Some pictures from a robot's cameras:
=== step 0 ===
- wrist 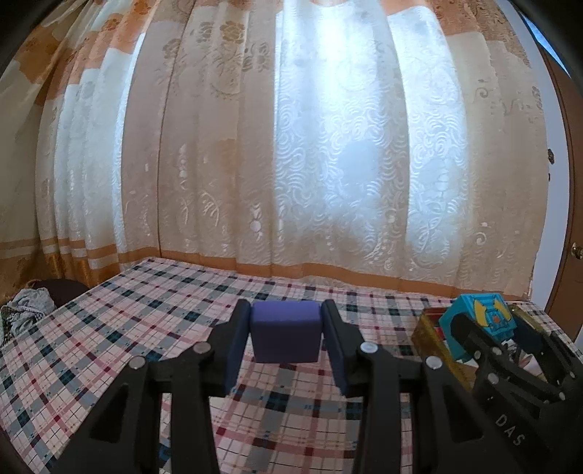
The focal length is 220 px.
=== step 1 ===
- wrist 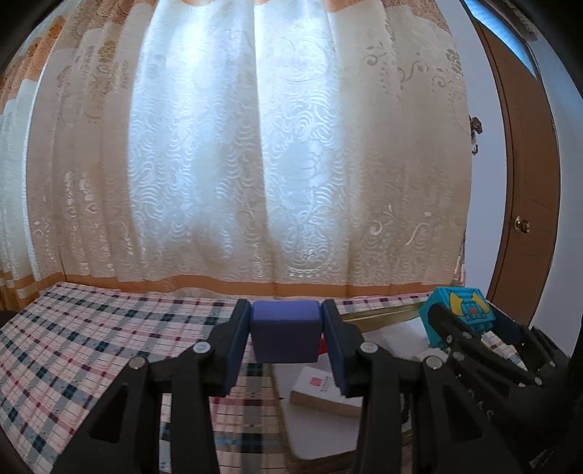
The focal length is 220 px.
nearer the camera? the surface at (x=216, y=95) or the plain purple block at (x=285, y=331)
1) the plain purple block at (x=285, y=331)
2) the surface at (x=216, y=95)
1
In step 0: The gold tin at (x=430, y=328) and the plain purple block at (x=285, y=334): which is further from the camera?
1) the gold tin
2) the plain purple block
1
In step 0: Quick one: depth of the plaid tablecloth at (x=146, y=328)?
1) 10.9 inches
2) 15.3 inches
1
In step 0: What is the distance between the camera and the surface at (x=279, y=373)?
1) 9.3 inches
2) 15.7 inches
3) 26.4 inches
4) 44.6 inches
1
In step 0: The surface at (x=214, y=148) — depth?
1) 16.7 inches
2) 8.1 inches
1
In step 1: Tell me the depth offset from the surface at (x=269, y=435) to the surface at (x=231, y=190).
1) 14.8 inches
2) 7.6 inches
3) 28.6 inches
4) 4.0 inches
2
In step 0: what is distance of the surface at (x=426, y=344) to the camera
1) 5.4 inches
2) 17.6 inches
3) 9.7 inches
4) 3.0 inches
3
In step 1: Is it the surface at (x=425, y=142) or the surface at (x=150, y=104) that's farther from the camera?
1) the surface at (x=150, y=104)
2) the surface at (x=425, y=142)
2
